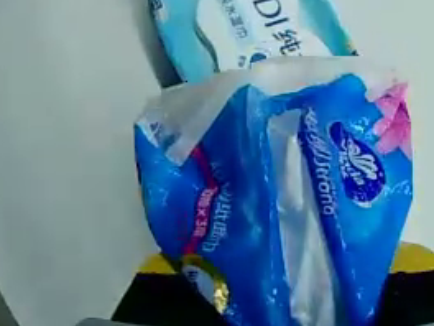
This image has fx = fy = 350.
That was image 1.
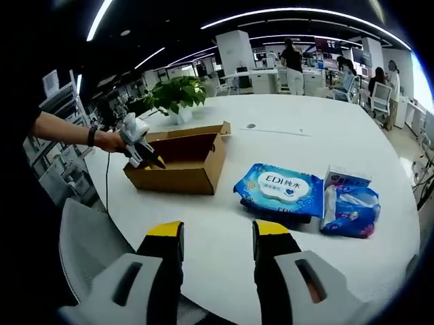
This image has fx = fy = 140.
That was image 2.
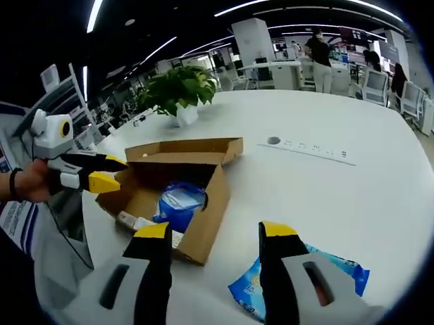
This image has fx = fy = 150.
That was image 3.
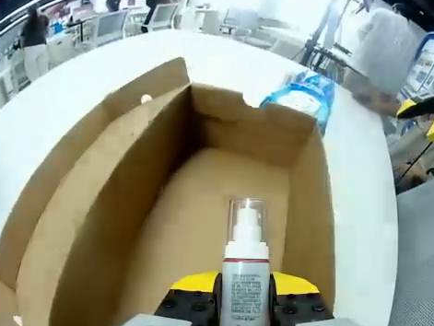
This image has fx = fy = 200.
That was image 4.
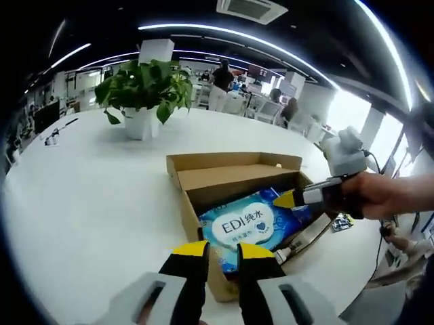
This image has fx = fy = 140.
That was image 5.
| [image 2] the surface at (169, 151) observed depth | 19.5 in |
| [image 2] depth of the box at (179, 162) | 19.2 in |
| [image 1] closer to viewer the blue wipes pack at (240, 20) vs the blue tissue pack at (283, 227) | The blue tissue pack |
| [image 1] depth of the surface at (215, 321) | 2.9 in |
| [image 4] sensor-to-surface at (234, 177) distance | 9.4 in |
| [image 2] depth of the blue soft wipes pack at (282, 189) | 10.0 in |
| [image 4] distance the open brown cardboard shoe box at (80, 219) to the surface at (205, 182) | 5.9 in |
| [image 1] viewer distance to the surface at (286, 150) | 3.0 in |
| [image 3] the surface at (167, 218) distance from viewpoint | 9.4 in |
